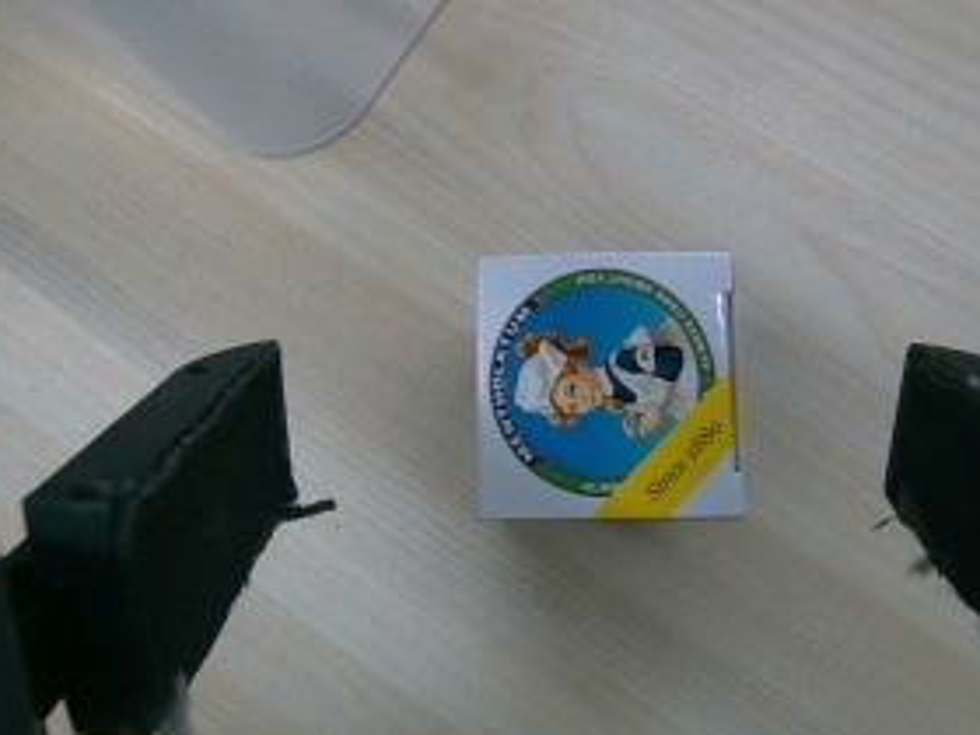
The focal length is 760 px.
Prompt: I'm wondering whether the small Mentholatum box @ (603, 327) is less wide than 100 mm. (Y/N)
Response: Y

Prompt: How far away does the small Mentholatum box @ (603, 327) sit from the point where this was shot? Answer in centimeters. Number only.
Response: 12.7

